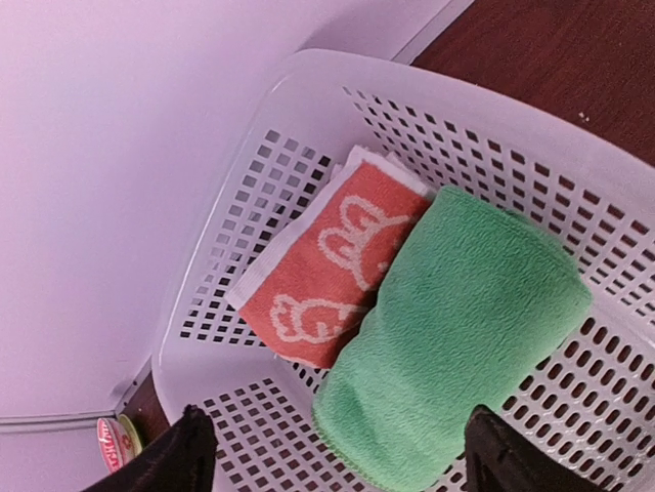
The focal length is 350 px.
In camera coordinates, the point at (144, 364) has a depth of 49.1 centimetres.
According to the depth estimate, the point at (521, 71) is 19.7 centimetres from the camera.
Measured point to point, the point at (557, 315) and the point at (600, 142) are 7.3 centimetres apart.
